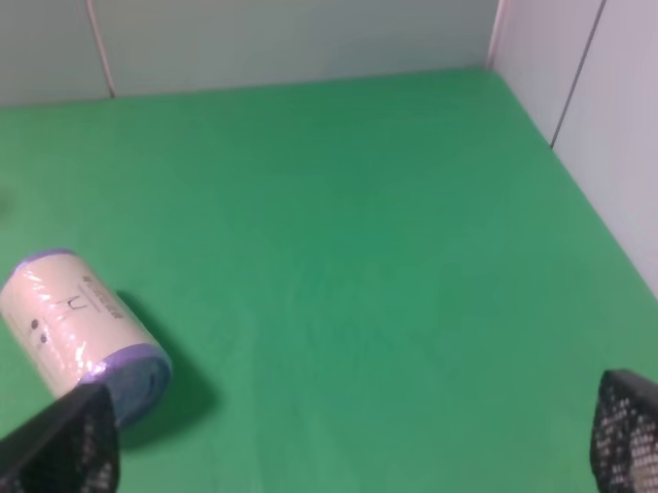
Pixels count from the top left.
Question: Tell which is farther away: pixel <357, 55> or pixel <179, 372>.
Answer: pixel <357, 55>

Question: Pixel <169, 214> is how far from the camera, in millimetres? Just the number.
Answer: 519

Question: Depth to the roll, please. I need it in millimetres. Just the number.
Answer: 360

